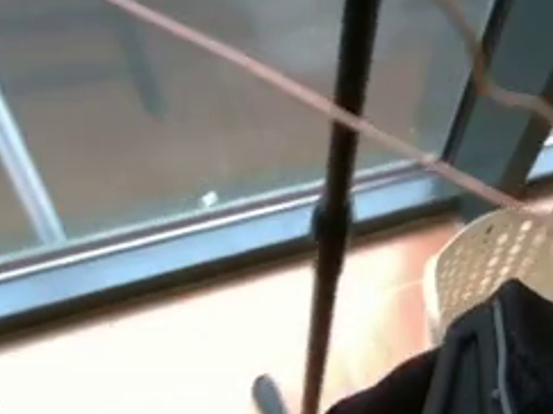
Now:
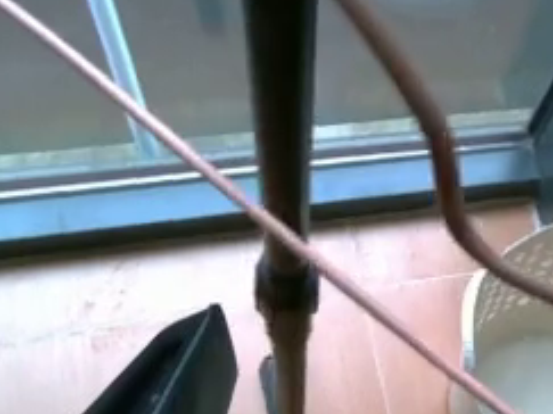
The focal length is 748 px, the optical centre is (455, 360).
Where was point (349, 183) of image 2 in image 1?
[297, 223]
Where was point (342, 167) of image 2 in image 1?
[296, 208]
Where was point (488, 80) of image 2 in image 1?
[402, 118]
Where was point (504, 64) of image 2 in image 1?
[413, 102]
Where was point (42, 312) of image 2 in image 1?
[46, 375]
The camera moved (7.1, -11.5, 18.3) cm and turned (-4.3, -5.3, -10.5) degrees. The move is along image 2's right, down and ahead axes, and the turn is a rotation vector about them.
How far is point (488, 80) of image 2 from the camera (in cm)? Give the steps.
Same point in image 1: (402, 118)
Lens distortion: small
Without the rotation = (402, 118) rotated by (4.3, 5.3, 10.5) degrees = (522, 55)
Parallax in x = 522 − 488 = 34 px
Pixels from centre = 522 − 455 = 67 px
Depth = (focal length × move right − pixels from centre × move ahead) / parallax = (748 × 7.1 − 67 × 18.3) / 34 = (5310.8 − 1226.1) / 34 = 4084.7 / 34 = 120.1 cm
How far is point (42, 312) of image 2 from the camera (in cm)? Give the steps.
Same point in image 1: (46, 375)
Lens distortion: small
Without the rotation = (46, 375) rotated by (4.3, 5.3, 10.5) degrees = (139, 254)
Parallax in x = 139 − 42 = 97 px
Pixels from centre = 139 − 455 = -316 px
Depth = (focal length × move right − pixels from centre × move ahead) / parallax = (748 × 7.1 − (-316) × 18.3) / 97 = (5310.8 − (-5782.8)) / 97 = 11093.6 / 97 = 114.4 cm
